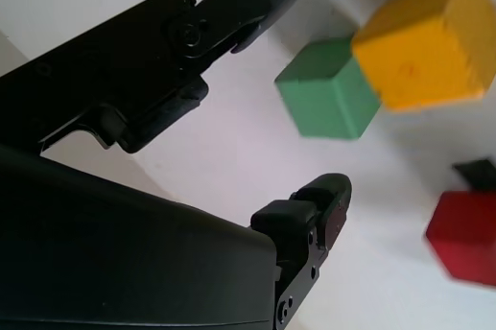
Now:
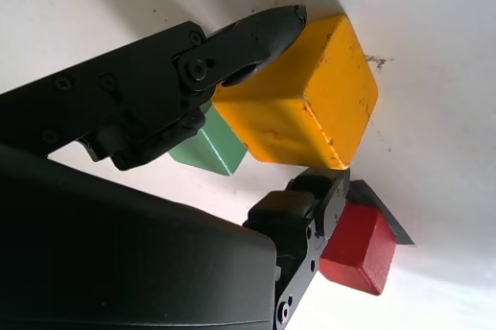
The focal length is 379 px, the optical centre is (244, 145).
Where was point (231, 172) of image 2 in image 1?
[359, 134]
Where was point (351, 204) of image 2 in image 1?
[475, 191]
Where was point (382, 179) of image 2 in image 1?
out of view
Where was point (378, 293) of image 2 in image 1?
out of view
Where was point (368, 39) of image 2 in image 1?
out of view
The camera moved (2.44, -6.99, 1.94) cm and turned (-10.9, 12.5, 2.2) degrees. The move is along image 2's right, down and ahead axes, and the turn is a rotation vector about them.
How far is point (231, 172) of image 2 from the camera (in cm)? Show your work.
In image 1: (359, 134)
Lens distortion: small
Without the rotation = (359, 134) rotated by (10.9, -12.5, -2.2) degrees = (273, 59)
Parallax in y = 59 − 172 = -113 px
Pixels from centre = 59 − 145 = -86 px
Depth = (focal length × move down − pixels from centre × move ahead) ÷ parallax = (379 × (-6.99) − (-86) × 1.94) ÷ (-113) = (-2649.21 − (-166.84)) ÷ (-113) = -2482.37 ÷ (-113) = 22.0 cm
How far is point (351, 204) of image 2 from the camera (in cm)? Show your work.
In image 1: (475, 191)
Lens distortion: small
Without the rotation = (475, 191) rotated by (10.9, -12.5, -2.2) degrees = (373, 111)
Parallax in y = 111 − 204 = -93 px
Pixels from centre = 111 − 145 = -34 px
Depth = (focal length × move down − pixels from centre × move ahead) ÷ parallax = (379 × (-6.99) − (-34) × 1.94) ÷ (-93) = (-2649.21 − (-65.96)) ÷ (-93) = -2583.25 ÷ (-93) = 27.8 cm
